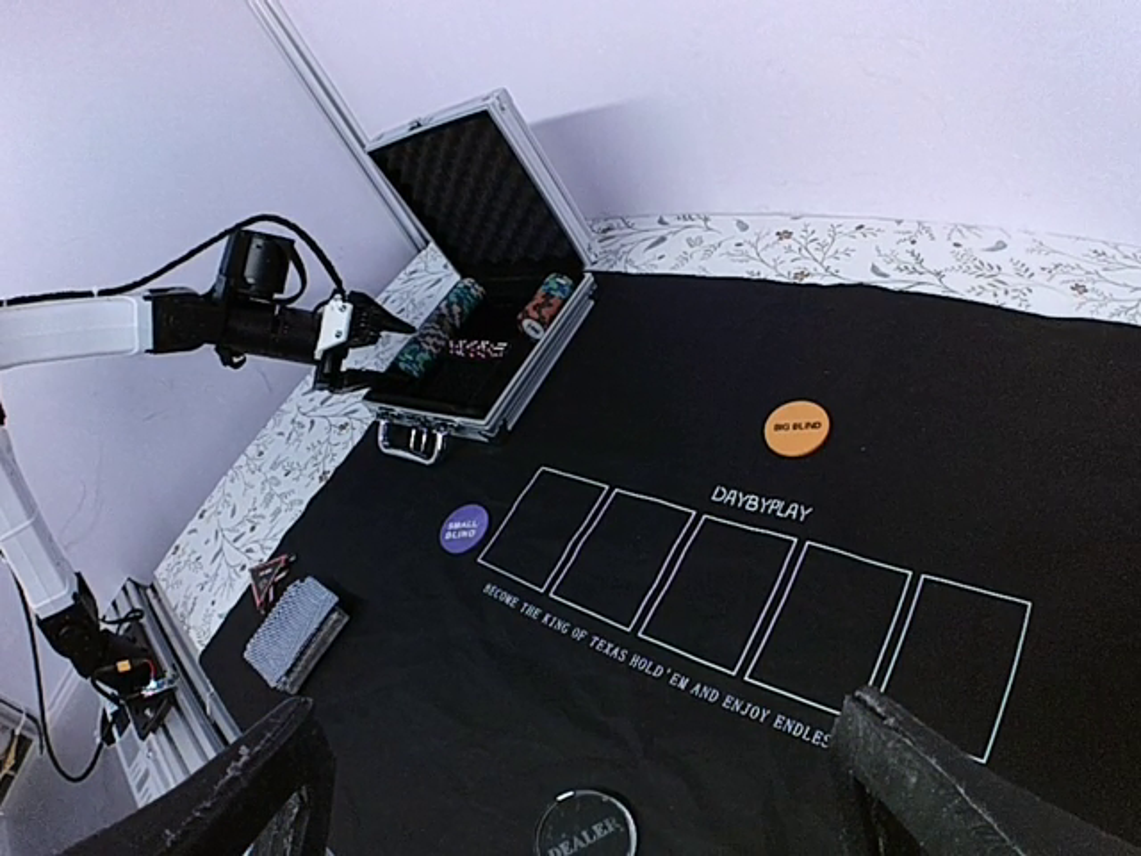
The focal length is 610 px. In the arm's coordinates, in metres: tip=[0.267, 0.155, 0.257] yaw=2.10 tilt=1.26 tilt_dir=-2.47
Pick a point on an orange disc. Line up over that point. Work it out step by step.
Orange disc: at (797, 427)
Spot straight below the gripper: (773, 834)
Offset right in the image ≈ 0.069 m
Offset up in the image ≈ 0.263 m
Image right, in the arm's axes = (cos(yaw), sin(yaw)) = (cos(2.10), sin(2.10)) = (-0.505, 0.863)
Image up, in the arm's axes = (-sin(yaw), cos(yaw)) = (-0.863, -0.505)
Move = offset right * image right + offset up * image up = 0.069 * (-0.505, 0.863) + 0.263 * (-0.863, -0.505) = (-0.262, -0.073) m
Target = tip + move = (0.267, 0.155) + (-0.262, -0.073) = (0.005, 0.082) m
Distance to move = sqrt((-0.262)^2 + (-0.073)^2) = 0.272 m
Lined up before the move (within 0.02 m)? 0.272 >= 0.02, so no
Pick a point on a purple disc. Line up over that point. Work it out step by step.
Purple disc: at (466, 526)
Spot straight below the gripper: (773, 834)
Offset right in the image ≈ -0.205 m
Offset up in the image ≈ 0.263 m
Image right, in the arm's axes = (cos(yaw), sin(yaw)) = (cos(2.10), sin(2.10)) = (-0.505, 0.863)
Image up, in the arm's axes = (-sin(yaw), cos(yaw)) = (-0.863, -0.505)
Move = offset right * image right + offset up * image up = -0.205 * (-0.505, 0.863) + 0.263 * (-0.863, -0.505) = (-0.123, -0.310) m
Target = tip + move = (0.267, 0.155) + (-0.123, -0.310) = (0.144, -0.155) m
Distance to move = sqrt((-0.123)^2 + (-0.310)^2) = 0.334 m
Lined up before the move (within 0.02 m)? 0.334 >= 0.02, so no
